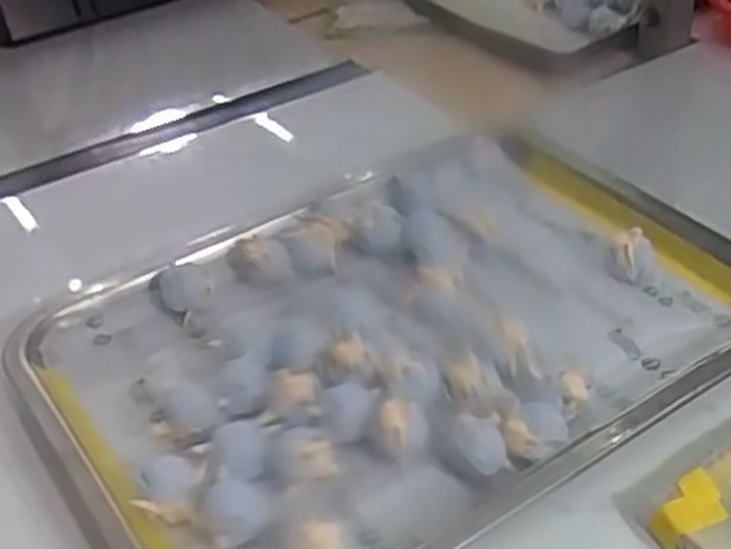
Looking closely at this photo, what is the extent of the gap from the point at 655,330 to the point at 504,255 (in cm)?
10.1

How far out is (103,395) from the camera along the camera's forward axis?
478 mm

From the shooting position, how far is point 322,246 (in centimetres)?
53.0

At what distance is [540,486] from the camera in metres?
0.382

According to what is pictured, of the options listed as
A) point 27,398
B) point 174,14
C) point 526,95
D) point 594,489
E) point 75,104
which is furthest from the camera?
point 75,104

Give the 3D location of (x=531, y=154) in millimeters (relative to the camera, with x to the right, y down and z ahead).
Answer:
(109, -79, 604)

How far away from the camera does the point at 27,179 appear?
68.8 centimetres

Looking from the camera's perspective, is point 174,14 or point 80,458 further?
point 174,14

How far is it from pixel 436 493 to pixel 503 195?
25.9 cm

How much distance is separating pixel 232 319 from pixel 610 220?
0.229 meters

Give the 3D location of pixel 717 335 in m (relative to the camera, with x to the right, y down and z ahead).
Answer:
(0.180, 0.031, 0.458)

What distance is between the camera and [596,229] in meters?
0.542

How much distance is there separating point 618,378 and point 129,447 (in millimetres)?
237

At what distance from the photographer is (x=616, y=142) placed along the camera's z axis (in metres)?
0.666

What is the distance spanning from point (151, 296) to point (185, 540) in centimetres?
16.2

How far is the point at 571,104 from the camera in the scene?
714 mm

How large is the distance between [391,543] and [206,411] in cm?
11.3

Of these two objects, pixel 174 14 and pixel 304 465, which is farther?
pixel 174 14

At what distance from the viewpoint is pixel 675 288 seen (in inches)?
19.41

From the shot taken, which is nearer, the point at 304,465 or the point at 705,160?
the point at 304,465

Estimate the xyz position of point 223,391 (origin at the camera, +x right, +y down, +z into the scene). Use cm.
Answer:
(-6.7, 5.6, 44.0)

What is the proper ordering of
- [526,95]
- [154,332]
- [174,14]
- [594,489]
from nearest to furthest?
[594,489] < [154,332] < [526,95] < [174,14]

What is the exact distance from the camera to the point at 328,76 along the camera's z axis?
0.774 metres
